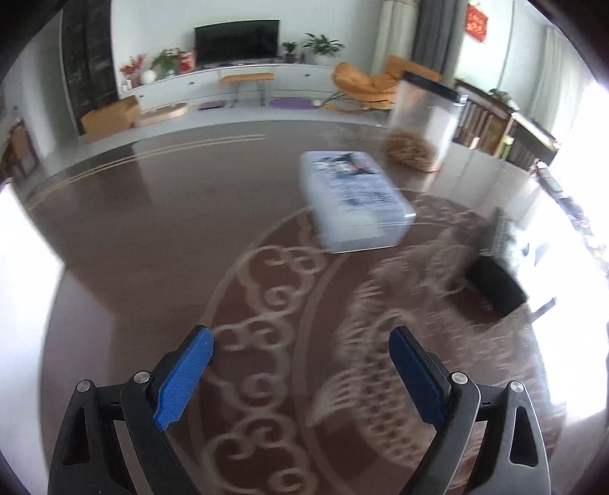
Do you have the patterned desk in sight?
Yes
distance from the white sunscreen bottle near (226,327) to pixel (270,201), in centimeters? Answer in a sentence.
I can't answer that: there isn't a white sunscreen bottle in the photo.
